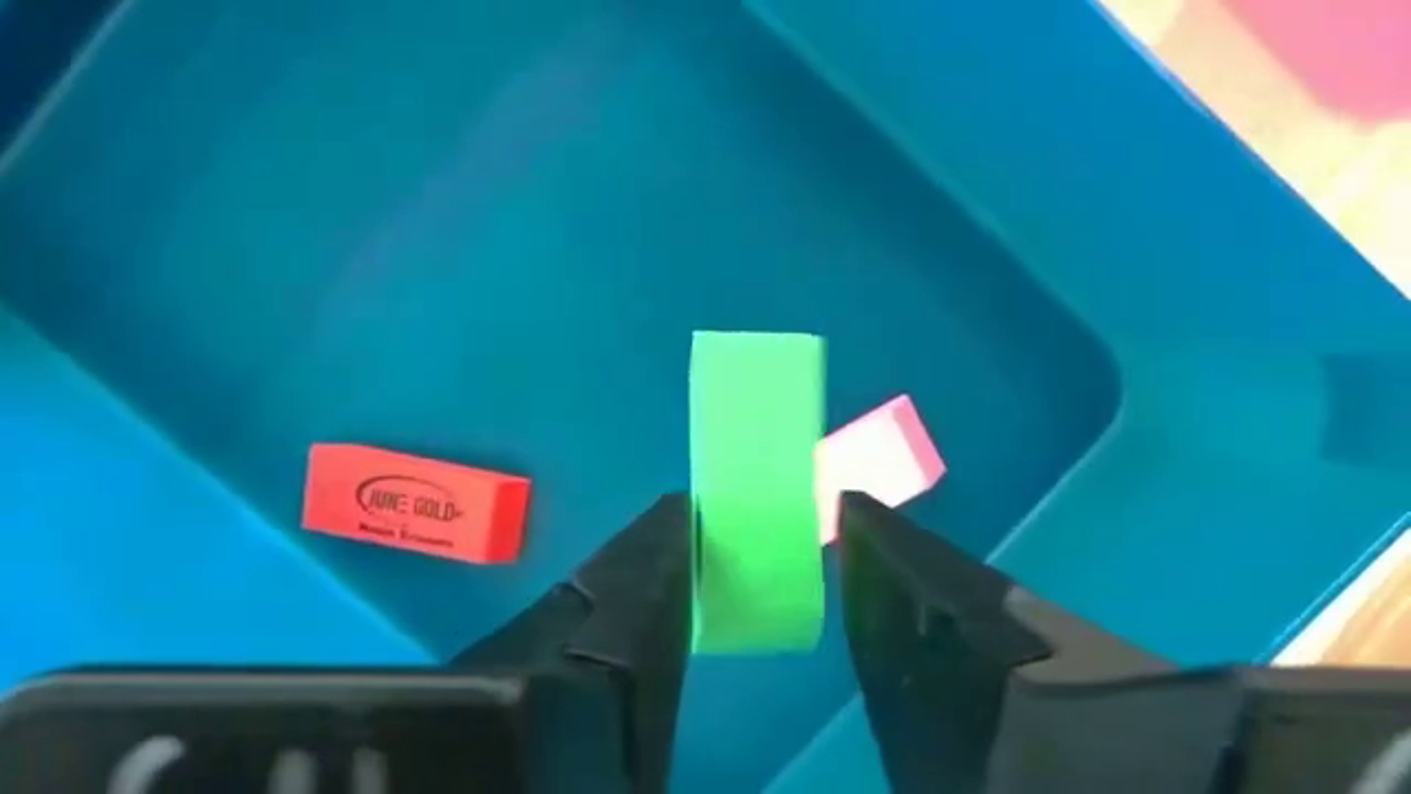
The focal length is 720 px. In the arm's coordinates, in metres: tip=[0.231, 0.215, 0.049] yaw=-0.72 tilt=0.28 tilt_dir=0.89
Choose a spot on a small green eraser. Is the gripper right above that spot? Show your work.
Small green eraser: pixel (757, 371)
Spot straight below the gripper: (776, 527)
Offset right in the picture ≈ -0.003 m
Offset up in the picture ≈ 0.024 m
Picture right, in the arm's axes = (cos(yaw), sin(yaw)) = (cos(-0.72), sin(-0.72)) = (0.752, -0.659)
Picture up, in the arm's axes = (-sin(yaw), cos(yaw)) = (0.659, 0.752)
Move = offset right × picture right + offset up × picture up = -0.003 × (0.752, -0.659) + 0.024 × (0.659, 0.752) = (0.014, 0.020) m
Target = tip + move = (0.231, 0.215) + (0.014, 0.020) = (0.245, 0.235) m
Distance to move = √(0.014² + 0.020²) = 0.024 m
Lined up (within 0.02 m)? 0.024 ≥ 0.02, so no
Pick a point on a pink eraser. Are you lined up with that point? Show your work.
Pink eraser: pixel (874, 459)
Spot straight below the gripper: (776, 527)
Offset right in the picture ≈ 0.026 m
Offset up in the picture ≈ 0.003 m
Picture right, in the arm's axes = (cos(yaw), sin(yaw)) = (cos(-0.72), sin(-0.72)) = (0.752, -0.659)
Picture up, in the arm's axes = (-sin(yaw), cos(yaw)) = (0.659, 0.752)
Move = offset right × picture right + offset up × picture up = 0.026 × (0.752, -0.659) + 0.003 × (0.659, 0.752) = (0.022, -0.015) m
Target = tip + move = (0.231, 0.215) + (0.022, -0.015) = (0.253, 0.200) m
Distance to move = √(0.022² + (-0.015)²) = 0.027 m
Lined up (within 0.02 m)? 0.027 ≥ 0.02, so no
